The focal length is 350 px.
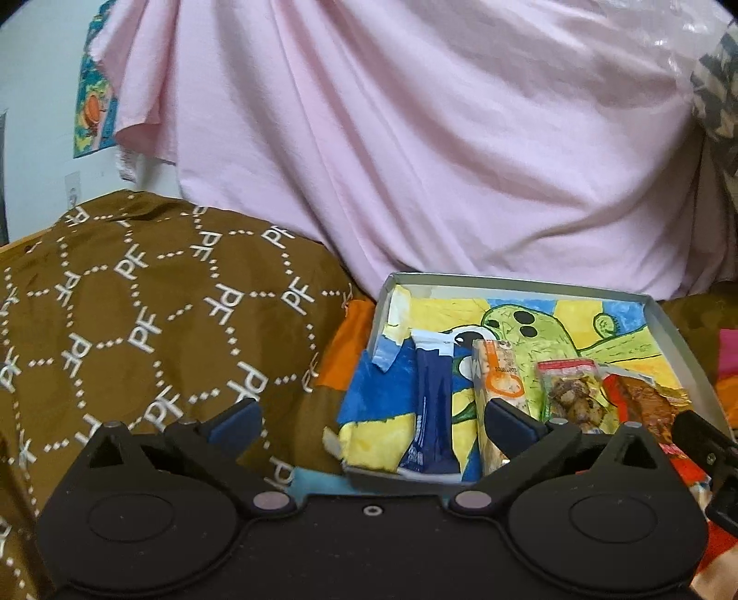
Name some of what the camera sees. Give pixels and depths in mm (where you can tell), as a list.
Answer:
- dark blue stick pack (431, 406): 275 mm
- long orange-and-white bar (501, 388): 260 mm
- red-edged packet (646, 402): 227 mm
- shallow grey box (677, 353)

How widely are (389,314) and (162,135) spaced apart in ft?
1.517

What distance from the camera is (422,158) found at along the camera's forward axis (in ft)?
1.220

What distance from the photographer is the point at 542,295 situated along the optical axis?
388 mm

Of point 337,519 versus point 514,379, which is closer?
point 337,519

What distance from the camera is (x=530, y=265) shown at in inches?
15.23

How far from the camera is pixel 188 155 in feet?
1.182

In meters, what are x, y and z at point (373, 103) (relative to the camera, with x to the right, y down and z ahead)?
(0.001, -0.258, 0.357)

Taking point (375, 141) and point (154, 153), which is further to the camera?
point (154, 153)

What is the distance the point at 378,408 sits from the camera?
0.277m

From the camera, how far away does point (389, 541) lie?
0.050m

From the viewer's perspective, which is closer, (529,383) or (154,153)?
(529,383)

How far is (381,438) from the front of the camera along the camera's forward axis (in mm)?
246

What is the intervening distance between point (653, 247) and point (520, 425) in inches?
17.54

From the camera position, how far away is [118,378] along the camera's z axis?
21.7cm

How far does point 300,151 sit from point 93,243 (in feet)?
0.798

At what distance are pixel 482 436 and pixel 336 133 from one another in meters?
0.353

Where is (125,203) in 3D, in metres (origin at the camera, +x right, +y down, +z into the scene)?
(-0.282, -0.131, 0.303)
